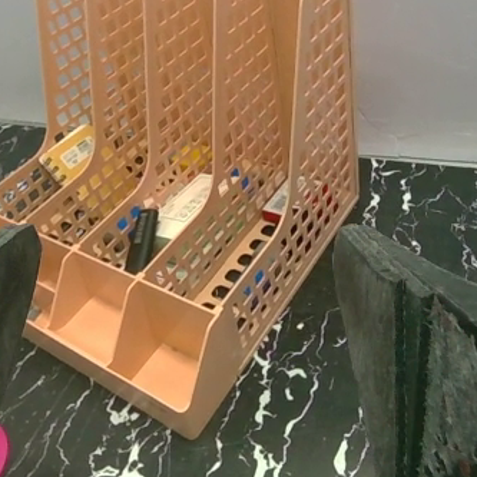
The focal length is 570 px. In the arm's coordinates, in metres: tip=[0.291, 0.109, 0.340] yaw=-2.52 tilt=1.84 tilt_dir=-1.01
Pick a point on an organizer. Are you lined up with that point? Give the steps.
Organizer: pixel (181, 367)
Where the gripper would land, going straight down: below the image
Error right in the image ≈ -0.074 m
Error up in the image ≈ 0.192 m
Image right, in the arm's axes = (cos(yaw), sin(yaw)) = (cos(-2.52), sin(-2.52)) = (-0.813, -0.582)
Image up, in the arm's axes = (-sin(yaw), cos(yaw)) = (0.582, -0.813)
Move = error right · image right + error up · image up = -0.074 · (-0.813, -0.582) + 0.192 · (0.582, -0.813) = (0.172, -0.113) m
New position = tip + move = (0.291, 0.109) + (0.172, -0.113) = (0.463, -0.004) m
Distance to move = √(0.172² + (-0.113)²) = 0.206 m
Lined up (within 0.02 m)? 0.206 ≥ 0.02, so no
